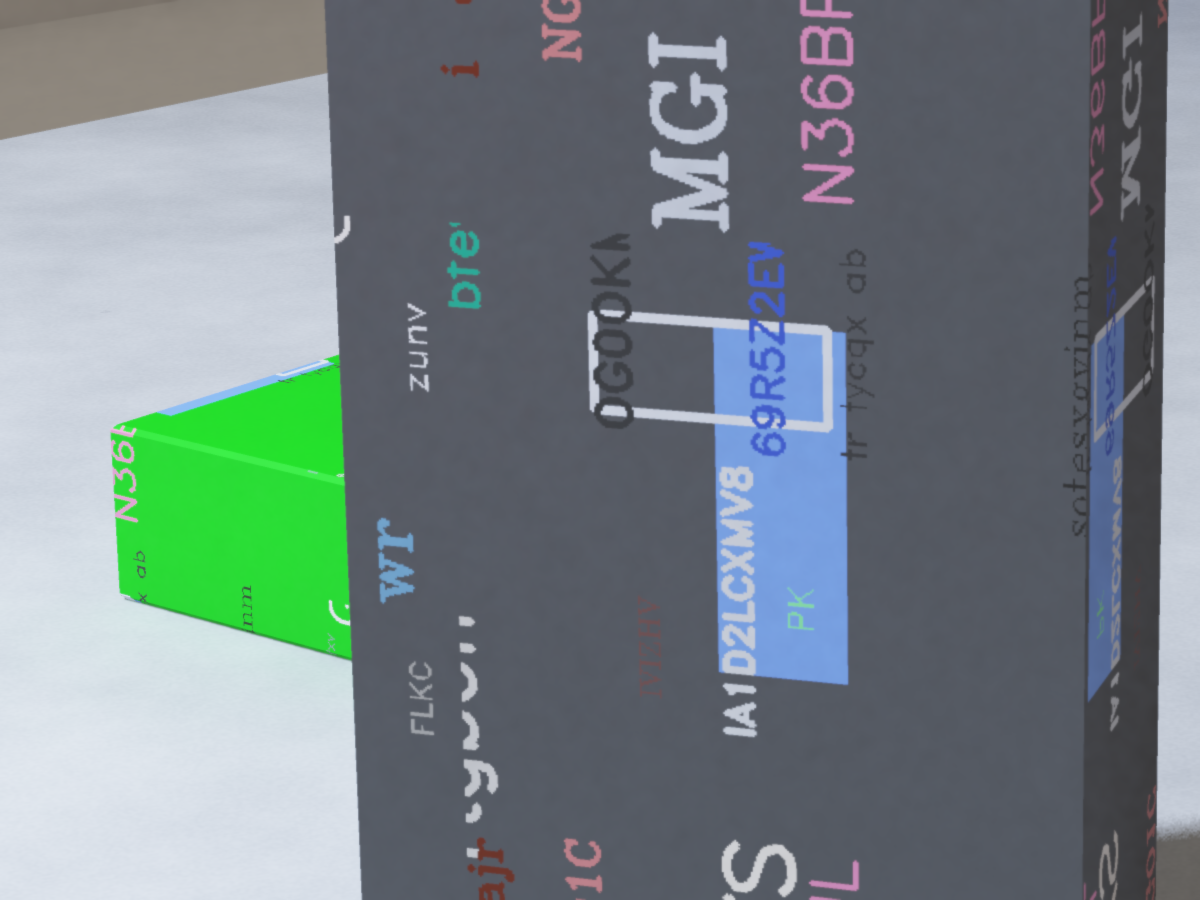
Tell me if the spot at <328, 393> is nearer to the camera than 50cm.
no
i need the depth for the spot at <1008, 142>
Give it in centimetres. A rough figure will do.
47cm
I'd like the distance from the camera to the spot at <646, 602>. Give it in centimetres. A rough figure will do.
50cm
Find the real distance, not the image one, between the spot at <759, 437> and the spot at <511, 86>. Give it in centimetres. A rough figure will do.
5cm
What is the distance between the camera and the spot at <501, 778>, in centimetres? A rough figure will do.
51cm
